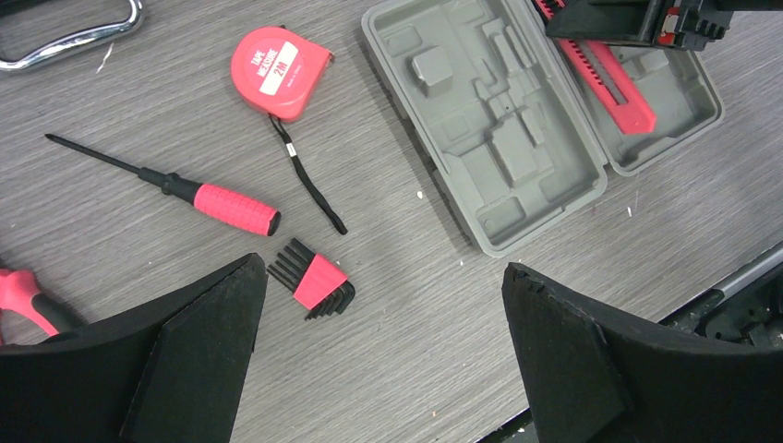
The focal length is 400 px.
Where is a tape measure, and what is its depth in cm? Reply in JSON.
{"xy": [278, 62], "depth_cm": 27.4}
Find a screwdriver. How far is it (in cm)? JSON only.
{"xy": [229, 207], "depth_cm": 26.2}
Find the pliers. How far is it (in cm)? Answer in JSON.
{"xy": [23, 299], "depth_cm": 24.0}
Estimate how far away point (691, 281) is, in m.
0.350
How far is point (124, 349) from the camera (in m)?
0.070
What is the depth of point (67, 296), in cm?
26.1
